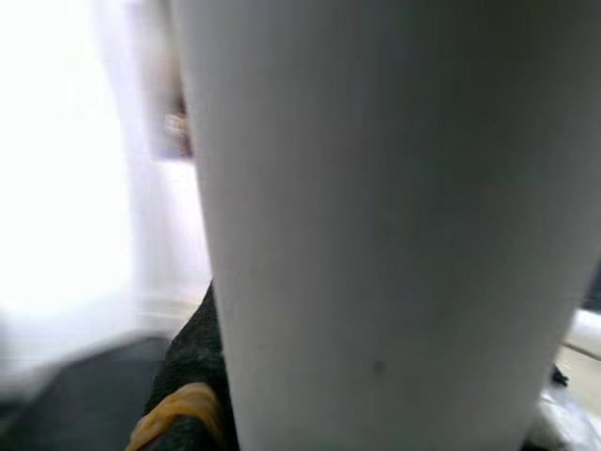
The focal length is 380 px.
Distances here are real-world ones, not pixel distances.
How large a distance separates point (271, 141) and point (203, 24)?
16 mm

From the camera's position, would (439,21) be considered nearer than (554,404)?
Yes

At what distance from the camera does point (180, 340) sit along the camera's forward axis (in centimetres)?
6.8

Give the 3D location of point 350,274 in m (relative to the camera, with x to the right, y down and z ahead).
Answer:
(0.006, 0.007, 0.048)

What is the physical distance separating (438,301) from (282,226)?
0.86 inches

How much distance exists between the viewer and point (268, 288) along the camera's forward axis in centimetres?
5.3

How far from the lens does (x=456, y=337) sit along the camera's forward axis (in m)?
0.050

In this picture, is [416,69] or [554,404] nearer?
[416,69]

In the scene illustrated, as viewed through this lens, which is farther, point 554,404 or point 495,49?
point 554,404

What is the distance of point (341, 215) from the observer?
0.045m

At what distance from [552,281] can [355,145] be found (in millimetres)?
33

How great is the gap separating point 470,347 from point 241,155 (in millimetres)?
40

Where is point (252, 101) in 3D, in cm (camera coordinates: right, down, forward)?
(-0.6, -1.4, 4.3)

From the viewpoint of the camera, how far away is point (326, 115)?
0.041 m

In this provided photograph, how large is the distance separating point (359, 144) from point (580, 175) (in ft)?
0.088

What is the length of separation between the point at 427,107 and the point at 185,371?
0.053m

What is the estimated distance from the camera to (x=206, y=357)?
6.2cm

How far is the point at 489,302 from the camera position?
1.92 inches

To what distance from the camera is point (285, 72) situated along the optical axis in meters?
0.041

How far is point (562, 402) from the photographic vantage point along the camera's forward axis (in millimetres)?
62

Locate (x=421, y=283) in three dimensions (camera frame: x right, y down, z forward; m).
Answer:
(0.015, 0.008, 0.047)
